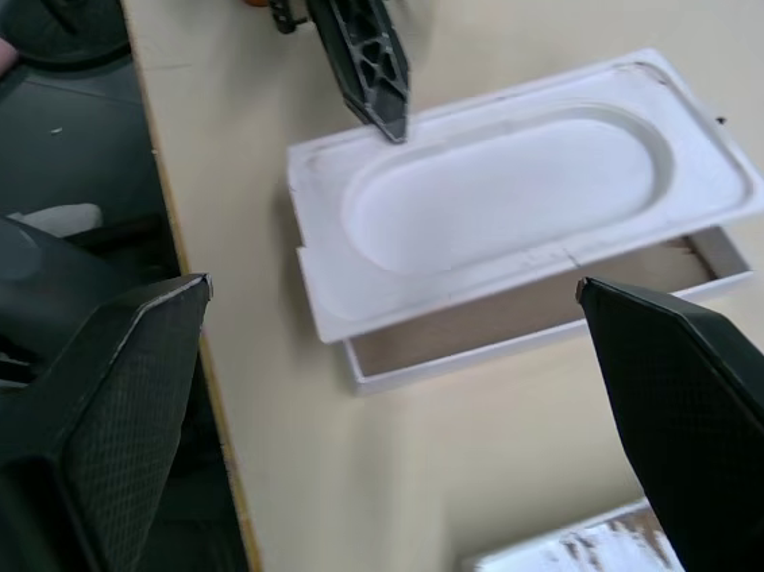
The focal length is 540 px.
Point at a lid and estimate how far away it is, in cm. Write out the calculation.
Location: (624, 120)
Opposite edges: (301, 247), (721, 128)
Size in the image = sqrt((721 - 301)^2 + (247 - 128)^2) = 437 px
True size: about 17.4 cm
Depth = focal length * true size / size in the image = 540 * 17.4 / 437 = 21.5 cm
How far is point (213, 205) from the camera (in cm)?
27.4
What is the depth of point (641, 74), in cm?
22.7
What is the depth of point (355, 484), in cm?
20.7
